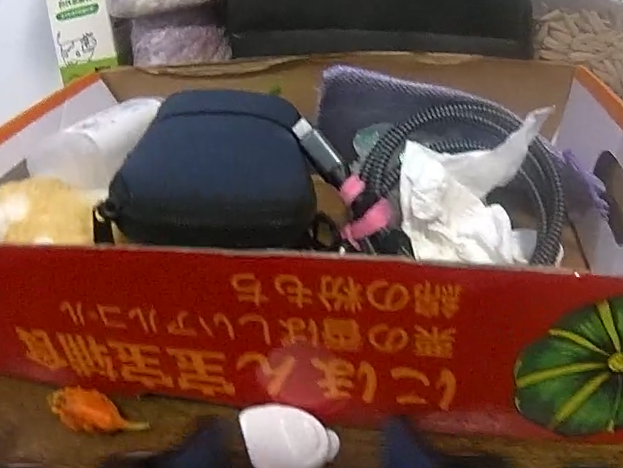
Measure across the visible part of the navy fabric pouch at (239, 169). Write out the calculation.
True span ≈ 6.5 cm
Edges: (124, 163), (310, 173)
Span in the image = √((310 - 124)² + (173 - 163)²) = 186 px
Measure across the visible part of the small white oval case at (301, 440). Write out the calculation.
True span ≈ 2.8 cm
Edges: (248, 454), (334, 432)
Span in the image = √((334 - 248)² + (454 - 432)²) = 89 px
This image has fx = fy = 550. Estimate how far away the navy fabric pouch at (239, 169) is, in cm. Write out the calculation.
Distance = focal length × true span / span in the image = 550 × 6.5 / 186 = 19.2 cm
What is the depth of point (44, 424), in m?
0.187
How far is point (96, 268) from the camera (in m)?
0.149
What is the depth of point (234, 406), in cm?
18.6
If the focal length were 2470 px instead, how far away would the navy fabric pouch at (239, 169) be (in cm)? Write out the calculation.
Distance = focal length × true span / span in the image = 2470 × 6.5 / 186 = 86.3 cm
